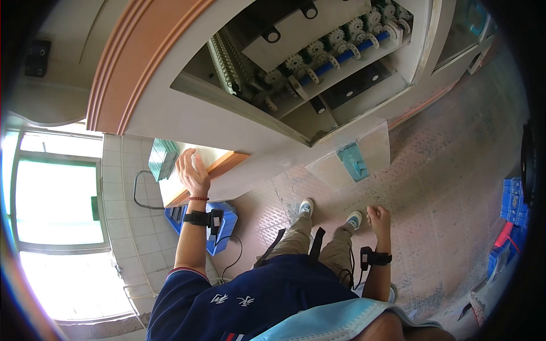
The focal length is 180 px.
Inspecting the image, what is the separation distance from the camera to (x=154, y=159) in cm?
50.7

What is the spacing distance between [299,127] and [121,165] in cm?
199.6

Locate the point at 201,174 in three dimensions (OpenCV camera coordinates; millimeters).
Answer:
(-161, 23, 403)

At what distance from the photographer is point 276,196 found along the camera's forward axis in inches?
58.60

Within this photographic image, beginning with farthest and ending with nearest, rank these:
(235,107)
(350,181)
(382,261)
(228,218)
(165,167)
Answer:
1. (228,218)
2. (350,181)
3. (165,167)
4. (382,261)
5. (235,107)

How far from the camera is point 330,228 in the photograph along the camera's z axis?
122.6 cm

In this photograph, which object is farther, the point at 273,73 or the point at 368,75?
the point at 368,75

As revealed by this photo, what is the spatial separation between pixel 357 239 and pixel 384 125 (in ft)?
2.950

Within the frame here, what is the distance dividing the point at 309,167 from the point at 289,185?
0.600 m

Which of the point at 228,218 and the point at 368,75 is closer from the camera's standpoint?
the point at 368,75

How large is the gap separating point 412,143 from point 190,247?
1.395m

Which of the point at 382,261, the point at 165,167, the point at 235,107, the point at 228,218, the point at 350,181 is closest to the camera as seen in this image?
the point at 235,107

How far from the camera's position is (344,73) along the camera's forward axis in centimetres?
40.2

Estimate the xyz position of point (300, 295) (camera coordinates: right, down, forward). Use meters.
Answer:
(0.047, 0.194, 0.202)

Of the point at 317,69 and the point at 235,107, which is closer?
the point at 235,107

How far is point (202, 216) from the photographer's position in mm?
405

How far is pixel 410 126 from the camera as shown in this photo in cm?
94.5

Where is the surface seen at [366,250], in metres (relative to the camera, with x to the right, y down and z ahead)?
(0.282, 0.247, 0.397)

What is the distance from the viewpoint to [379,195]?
1.050 metres

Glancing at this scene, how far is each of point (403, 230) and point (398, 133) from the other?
713 millimetres

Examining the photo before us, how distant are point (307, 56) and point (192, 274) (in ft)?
1.940

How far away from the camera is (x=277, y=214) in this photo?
1468mm

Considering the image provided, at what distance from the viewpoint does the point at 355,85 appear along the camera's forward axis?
0.549m
